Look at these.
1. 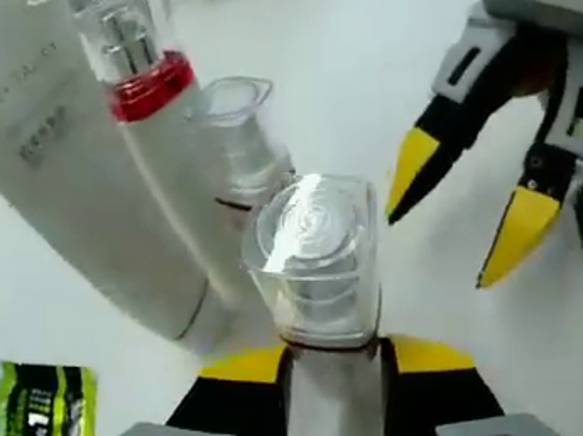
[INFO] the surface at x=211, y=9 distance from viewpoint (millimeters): 654
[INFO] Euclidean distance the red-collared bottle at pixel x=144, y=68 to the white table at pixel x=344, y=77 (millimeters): 275
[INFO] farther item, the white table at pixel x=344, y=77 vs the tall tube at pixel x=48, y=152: white table
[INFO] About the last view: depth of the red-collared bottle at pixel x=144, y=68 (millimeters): 123
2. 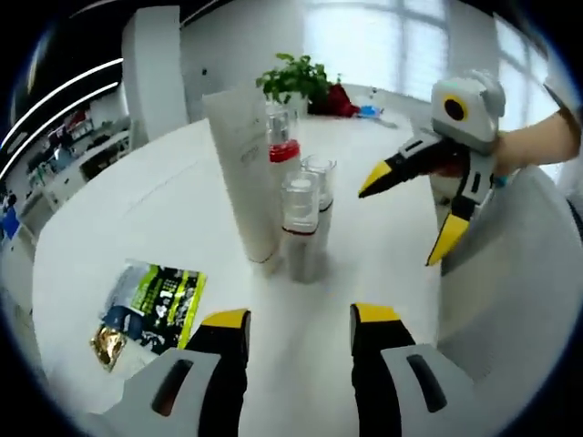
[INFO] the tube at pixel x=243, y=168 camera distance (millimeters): 126
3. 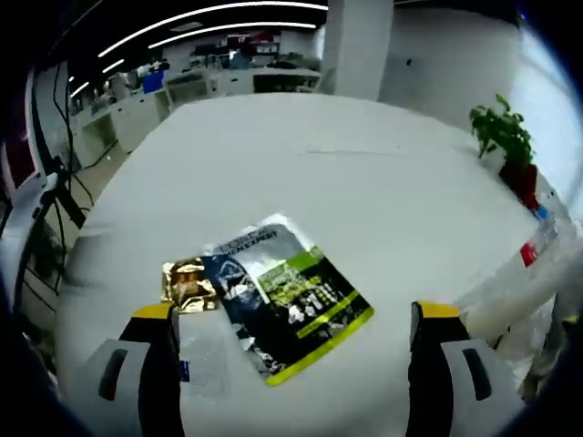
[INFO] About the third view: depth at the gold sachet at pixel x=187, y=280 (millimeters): 171
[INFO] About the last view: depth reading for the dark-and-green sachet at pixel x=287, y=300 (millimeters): 167
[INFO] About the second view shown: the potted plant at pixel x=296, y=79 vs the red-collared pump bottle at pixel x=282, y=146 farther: potted plant
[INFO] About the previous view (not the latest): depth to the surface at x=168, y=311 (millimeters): 168
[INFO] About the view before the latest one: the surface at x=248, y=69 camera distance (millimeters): 2082
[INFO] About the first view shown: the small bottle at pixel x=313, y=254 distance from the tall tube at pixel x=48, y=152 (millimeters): 81
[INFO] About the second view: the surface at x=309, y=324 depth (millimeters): 174
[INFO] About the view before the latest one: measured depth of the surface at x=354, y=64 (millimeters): 1627
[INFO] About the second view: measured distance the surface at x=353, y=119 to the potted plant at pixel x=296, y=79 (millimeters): 362
